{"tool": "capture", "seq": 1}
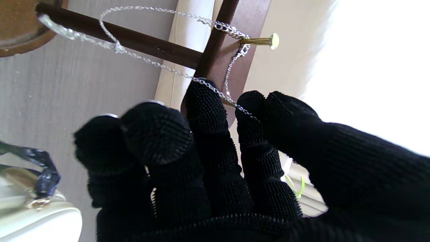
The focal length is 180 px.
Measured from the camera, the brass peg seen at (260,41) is 129mm away.
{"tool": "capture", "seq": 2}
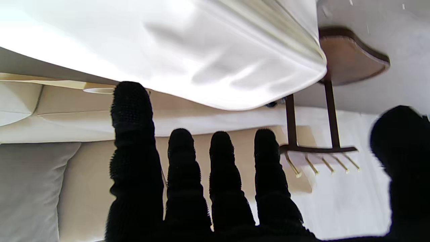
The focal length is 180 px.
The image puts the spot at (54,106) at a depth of 409mm.
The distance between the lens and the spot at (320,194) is 599mm.
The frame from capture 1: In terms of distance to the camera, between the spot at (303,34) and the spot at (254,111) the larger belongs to the spot at (303,34).
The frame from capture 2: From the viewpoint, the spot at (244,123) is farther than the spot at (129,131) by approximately 462mm.
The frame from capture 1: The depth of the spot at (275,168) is 105mm.
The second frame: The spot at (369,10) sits 211mm from the camera.
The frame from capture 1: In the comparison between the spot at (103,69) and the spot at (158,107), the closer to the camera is the spot at (158,107).
